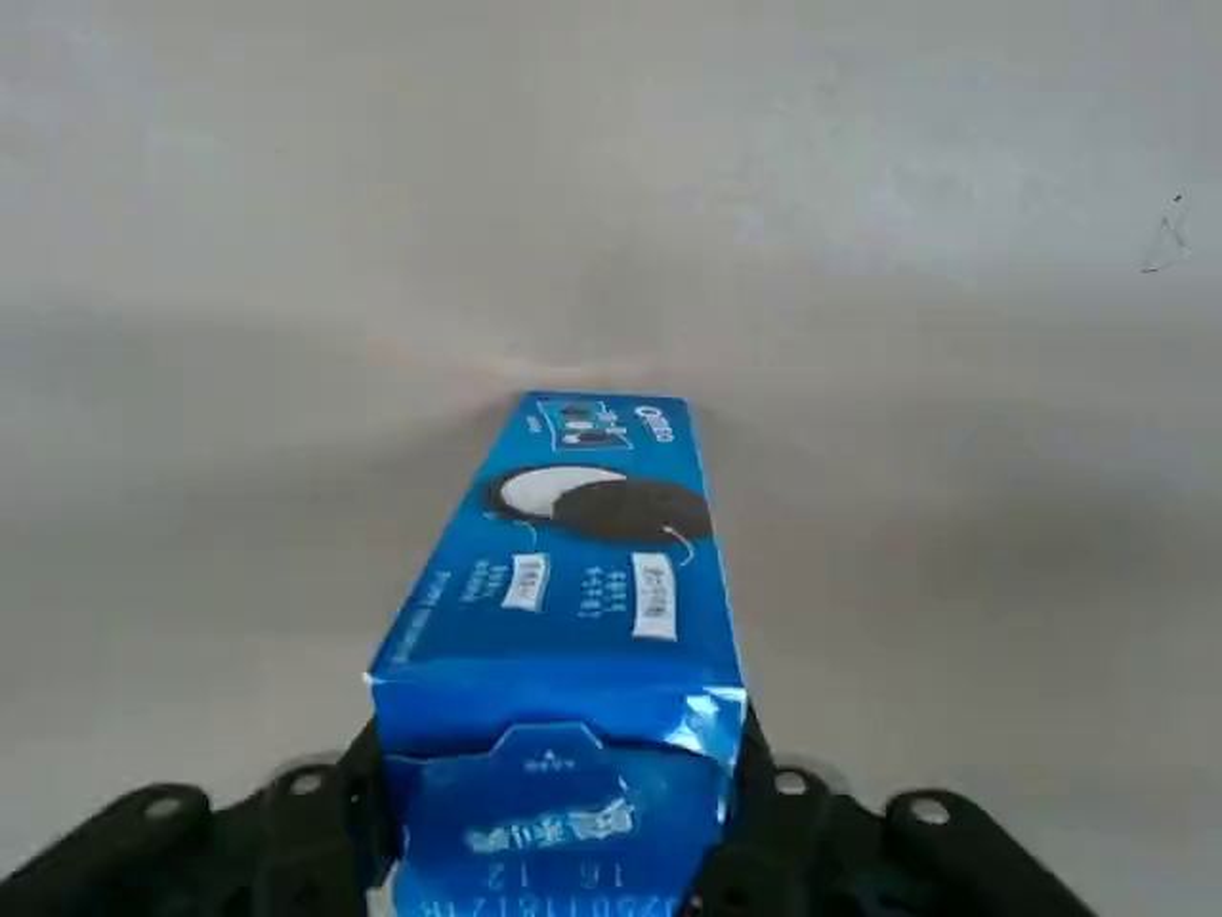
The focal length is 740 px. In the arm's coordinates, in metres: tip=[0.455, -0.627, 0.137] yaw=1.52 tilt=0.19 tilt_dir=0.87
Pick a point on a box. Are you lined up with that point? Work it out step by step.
Box: pixel (558, 688)
Going straight down, the gripper lands at: (575, 709)
Gap right in the picture: about -0.006 m
Gap up in the picture: about 0.031 m
Picture right, in the arm's axes = (cos(yaw), sin(yaw)) = (cos(1.52), sin(1.52)) = (0.051, 0.999)
Picture up, in the arm's axes = (-sin(yaw), cos(yaw)) = (-0.999, 0.051)
Move = gap right * picture right + gap up * picture up = -0.006 * (0.051, 0.999) + 0.031 * (-0.999, 0.051) = (-0.031, -0.004) m
Goal = tip + move = (0.455, -0.627) + (-0.031, -0.004) = (0.424, -0.631) m
Distance to move = sqrt((-0.031)^2 + (-0.004)^2) = 0.031 m
Lined up (within 0.02 m)? 0.031 >= 0.02, so no
